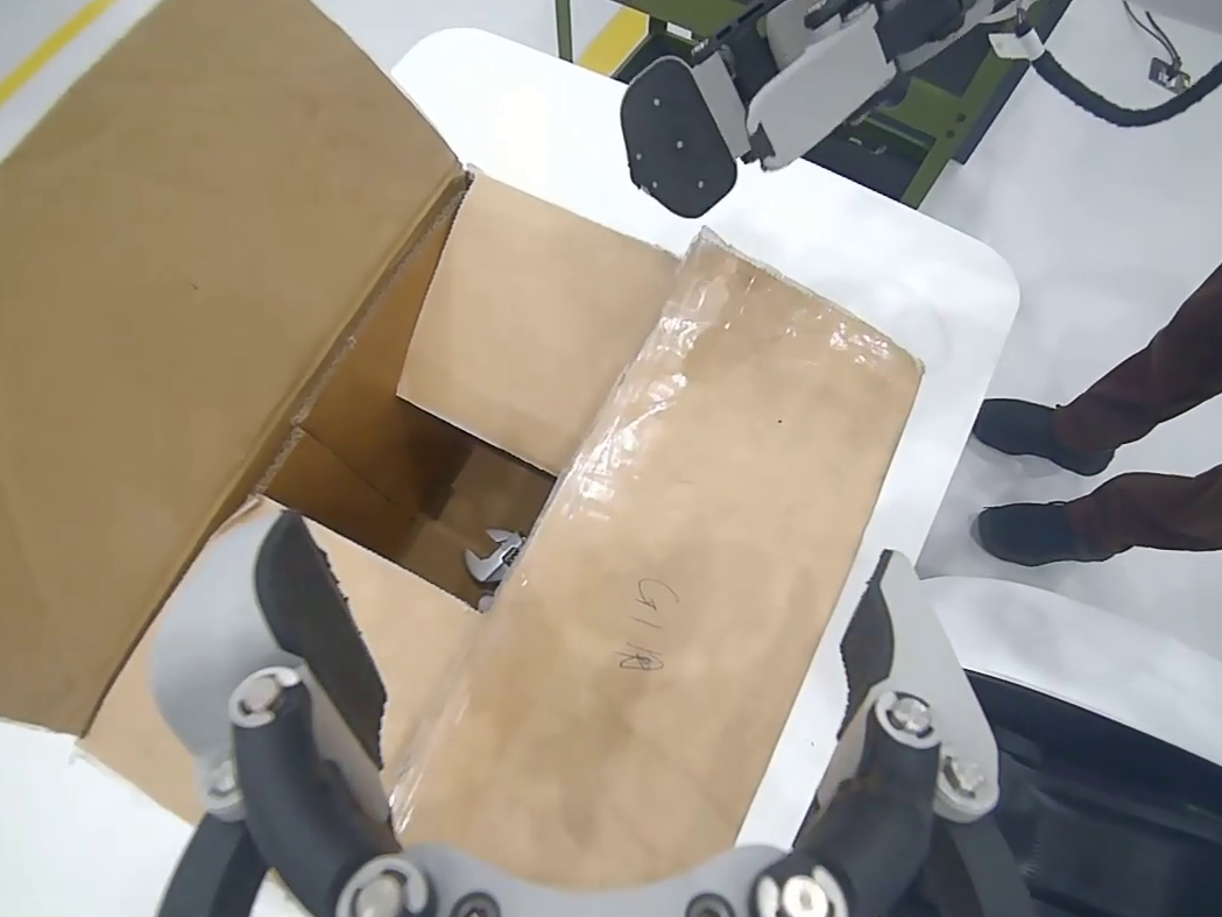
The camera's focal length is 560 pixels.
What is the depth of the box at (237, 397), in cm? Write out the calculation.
Actual size: about 31.0 cm
Opposite edges: (3, 717), (434, 130)
Apparent size = sqrt((434 - 3)^2 + (717 - 130)^2) = 728 px
Distance from the camera = focal length * actual size / apparent size = 560 * 31.0 / 728 = 23.8 cm
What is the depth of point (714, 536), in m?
0.23
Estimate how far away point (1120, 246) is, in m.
1.18
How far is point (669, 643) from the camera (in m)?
0.21
